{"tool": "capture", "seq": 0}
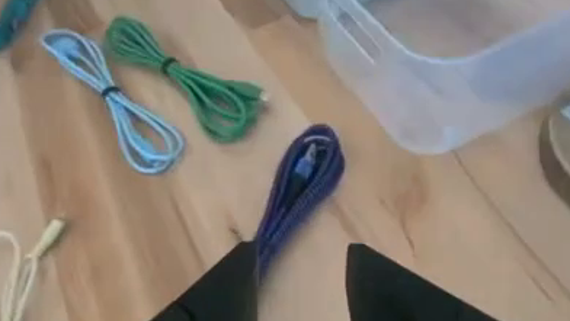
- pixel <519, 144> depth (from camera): 274 mm
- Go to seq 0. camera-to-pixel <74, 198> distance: 292 mm
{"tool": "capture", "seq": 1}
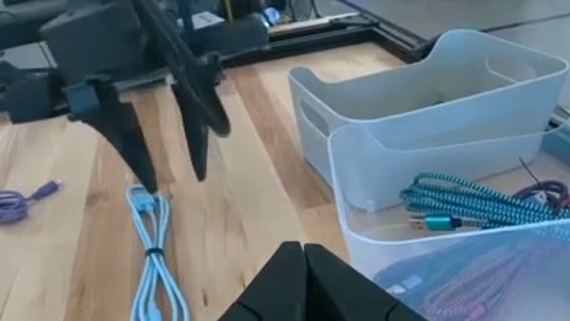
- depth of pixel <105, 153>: 501 mm
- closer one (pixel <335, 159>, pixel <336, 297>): Pixel <336, 297>
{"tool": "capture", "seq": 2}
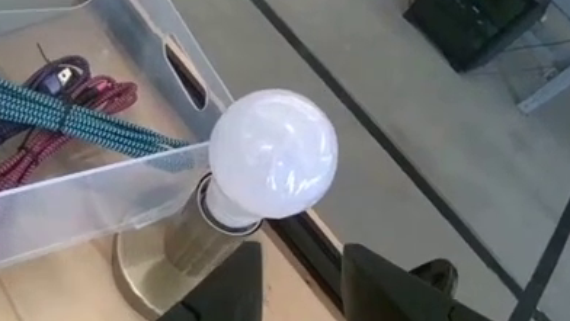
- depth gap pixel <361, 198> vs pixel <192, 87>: 1422 mm
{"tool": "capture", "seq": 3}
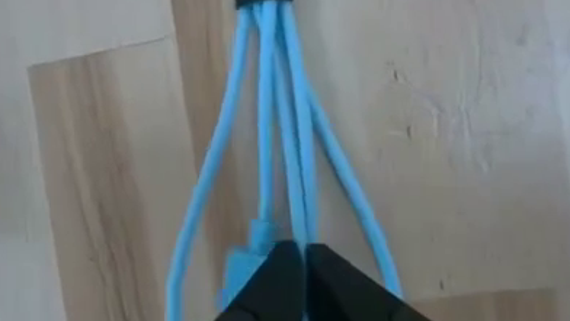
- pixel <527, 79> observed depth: 115 mm
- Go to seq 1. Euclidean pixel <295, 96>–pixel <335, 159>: 110 mm
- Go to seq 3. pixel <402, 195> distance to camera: 120 mm
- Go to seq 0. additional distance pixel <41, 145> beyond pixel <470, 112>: 76 mm
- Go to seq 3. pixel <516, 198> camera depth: 116 mm
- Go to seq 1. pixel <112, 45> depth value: 262 mm
